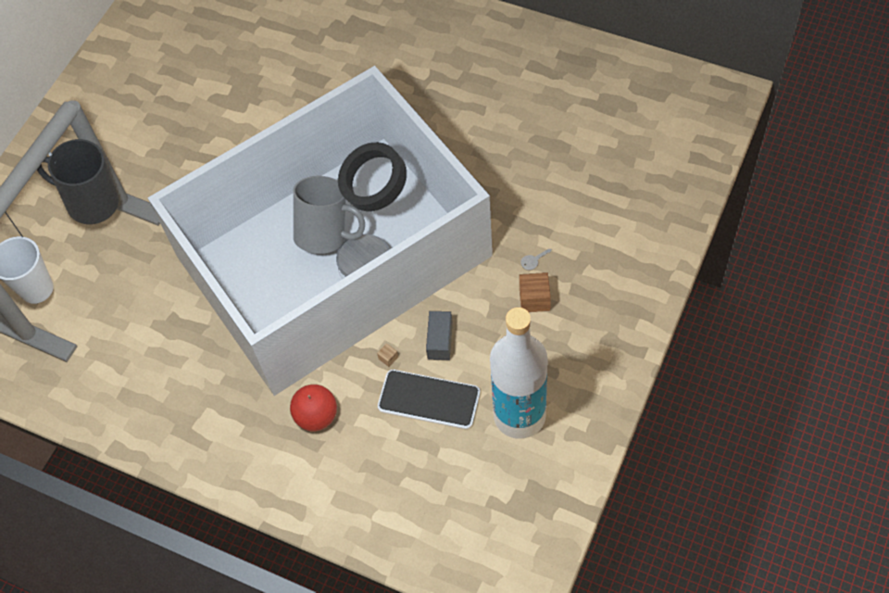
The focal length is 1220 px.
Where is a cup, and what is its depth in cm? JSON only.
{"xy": [20, 263], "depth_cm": 181.0}
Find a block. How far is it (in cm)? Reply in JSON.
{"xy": [534, 292], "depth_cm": 181.2}
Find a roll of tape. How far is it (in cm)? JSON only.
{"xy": [357, 161], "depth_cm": 183.5}
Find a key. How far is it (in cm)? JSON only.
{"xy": [532, 260], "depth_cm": 188.5}
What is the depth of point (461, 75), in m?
2.072
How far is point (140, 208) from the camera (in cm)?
196.5
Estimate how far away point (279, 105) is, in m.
2.065
